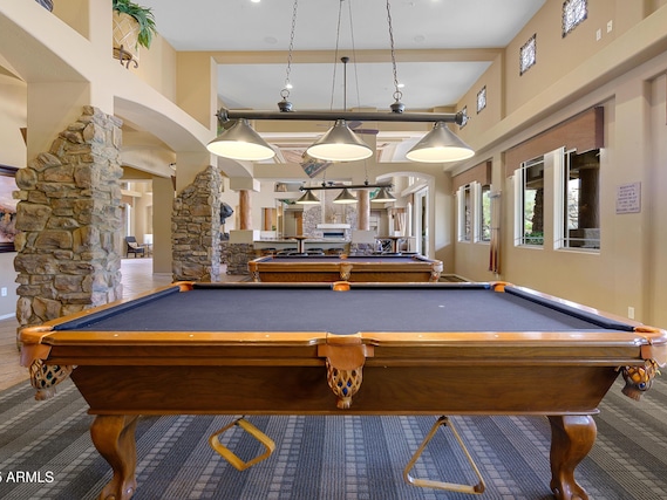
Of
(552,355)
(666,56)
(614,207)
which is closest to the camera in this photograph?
(552,355)

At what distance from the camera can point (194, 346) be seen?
1.20 m

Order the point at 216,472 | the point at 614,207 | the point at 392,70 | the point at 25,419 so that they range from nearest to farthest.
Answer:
1. the point at 216,472
2. the point at 25,419
3. the point at 614,207
4. the point at 392,70

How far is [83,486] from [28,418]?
3.15ft

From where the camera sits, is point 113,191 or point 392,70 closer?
point 113,191

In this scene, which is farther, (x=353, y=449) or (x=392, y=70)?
(x=392, y=70)

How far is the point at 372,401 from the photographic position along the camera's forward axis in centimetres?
131

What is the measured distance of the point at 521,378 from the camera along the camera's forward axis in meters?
1.26

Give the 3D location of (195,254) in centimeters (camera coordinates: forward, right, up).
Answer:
(606, -227, -8)

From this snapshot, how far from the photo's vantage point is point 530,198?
5731 millimetres

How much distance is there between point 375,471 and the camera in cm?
173

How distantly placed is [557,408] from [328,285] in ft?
4.59

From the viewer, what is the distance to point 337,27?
17.2ft

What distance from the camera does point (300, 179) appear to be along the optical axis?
1049 centimetres

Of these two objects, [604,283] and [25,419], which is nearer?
[25,419]

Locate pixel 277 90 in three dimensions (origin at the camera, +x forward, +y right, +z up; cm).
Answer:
(766, -117, 333)

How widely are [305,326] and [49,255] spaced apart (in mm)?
3122

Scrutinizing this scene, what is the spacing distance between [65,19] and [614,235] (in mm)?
5648

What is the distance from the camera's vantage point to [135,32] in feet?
13.6

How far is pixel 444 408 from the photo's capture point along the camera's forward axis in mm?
1304

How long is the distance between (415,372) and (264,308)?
820mm

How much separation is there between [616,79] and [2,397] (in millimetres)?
5848

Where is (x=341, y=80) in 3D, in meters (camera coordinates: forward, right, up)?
(7.09, 0.17, 3.31)
